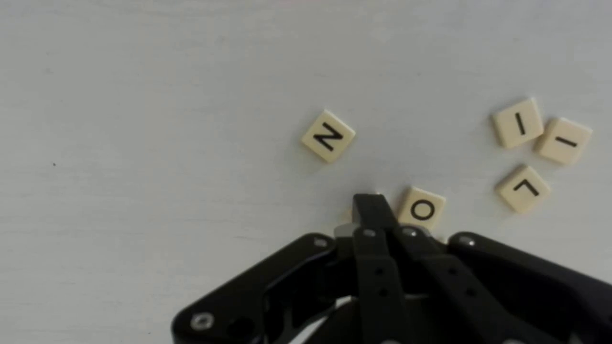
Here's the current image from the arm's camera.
Q1. open gripper how much for the tile at pixel (x=328, y=136) in millimeters? Reply in plain English.
A1. Roughly 19 mm.

Q2. What depth does the camera see the tile at pixel (x=328, y=136) at in millimeters? Reply in plain English.
A2. It's 164 mm away.

